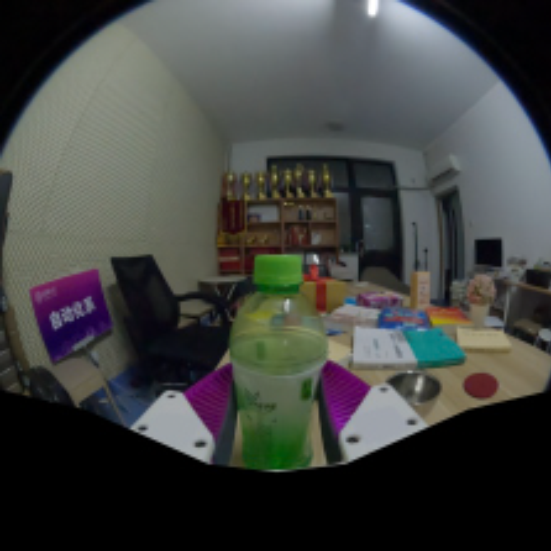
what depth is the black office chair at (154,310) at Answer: 1161mm
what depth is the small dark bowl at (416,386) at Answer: 207mm
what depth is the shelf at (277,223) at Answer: 3172mm
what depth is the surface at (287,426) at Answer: 102mm
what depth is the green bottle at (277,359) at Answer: 95mm
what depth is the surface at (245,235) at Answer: 3193mm
